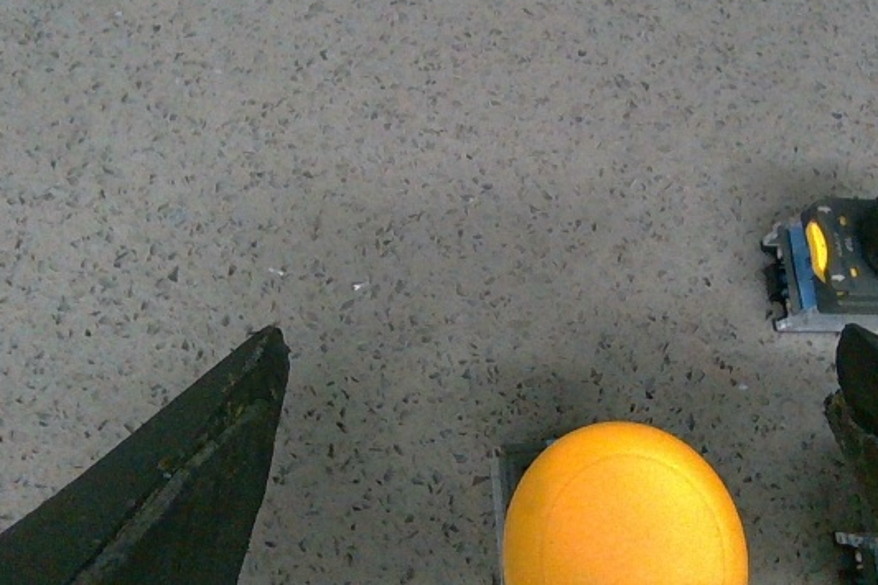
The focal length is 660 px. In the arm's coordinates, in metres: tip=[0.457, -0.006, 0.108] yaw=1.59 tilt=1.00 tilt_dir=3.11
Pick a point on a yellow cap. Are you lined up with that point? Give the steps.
Yellow cap: at (625, 511)
Where the gripper would land, going straight down: (493, 421)
Error right in the picture ≈ 0.011 m
Error up in the picture ≈ -0.024 m
Picture right, in the arm's axes = (cos(yaw), sin(yaw)) = (cos(1.59), sin(1.59)) = (-0.019, 1.000)
Picture up, in the arm's axes = (-sin(yaw), cos(yaw)) = (-1.000, -0.019)
Move = error right × picture right + error up × picture up = 0.011 × (-0.019, 1.000) + (-0.024) × (-1.000, -0.019) = (0.024, 0.011) m
Goal = tip + move = (0.457, -0.006) + (0.024, 0.011) = (0.481, 0.005) m
Distance to move = √(0.024² + 0.011²) = 0.026 m
Lined up (within 0.02 m)? 0.026 ≥ 0.02, so no
